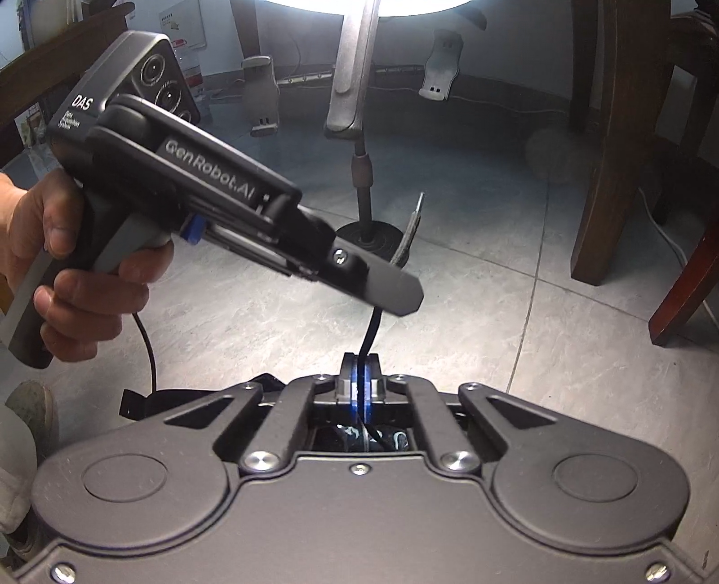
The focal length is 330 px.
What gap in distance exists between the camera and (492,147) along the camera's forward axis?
69.4cm

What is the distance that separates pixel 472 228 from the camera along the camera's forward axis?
19.45 inches

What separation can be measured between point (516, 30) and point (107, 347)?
49.07 inches

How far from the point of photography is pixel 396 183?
23.39 inches

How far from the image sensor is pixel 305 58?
1151 mm

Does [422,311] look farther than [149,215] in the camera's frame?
Yes

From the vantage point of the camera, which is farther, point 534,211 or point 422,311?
point 534,211

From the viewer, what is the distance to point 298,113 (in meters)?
0.931

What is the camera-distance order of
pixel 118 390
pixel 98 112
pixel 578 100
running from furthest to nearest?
1. pixel 578 100
2. pixel 118 390
3. pixel 98 112

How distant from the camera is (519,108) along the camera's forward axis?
0.880 meters

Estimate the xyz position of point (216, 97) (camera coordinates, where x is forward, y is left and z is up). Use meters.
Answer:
(1.278, 0.678, 0.887)

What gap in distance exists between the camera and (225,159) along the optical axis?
3.68 inches

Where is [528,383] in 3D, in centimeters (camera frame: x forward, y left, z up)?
(31.6, -17.6, -10.1)

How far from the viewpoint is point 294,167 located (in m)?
0.671

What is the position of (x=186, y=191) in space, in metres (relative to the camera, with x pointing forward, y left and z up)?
(0.092, 0.055, 0.030)

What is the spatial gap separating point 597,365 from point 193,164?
42.1cm

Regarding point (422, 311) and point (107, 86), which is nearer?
point (107, 86)

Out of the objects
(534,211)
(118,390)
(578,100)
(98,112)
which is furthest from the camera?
(578,100)

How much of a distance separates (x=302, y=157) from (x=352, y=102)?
538 millimetres

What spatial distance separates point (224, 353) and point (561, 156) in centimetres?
82.0

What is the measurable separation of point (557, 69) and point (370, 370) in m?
1.100

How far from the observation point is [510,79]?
839 millimetres

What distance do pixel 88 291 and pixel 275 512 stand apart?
13.2 centimetres
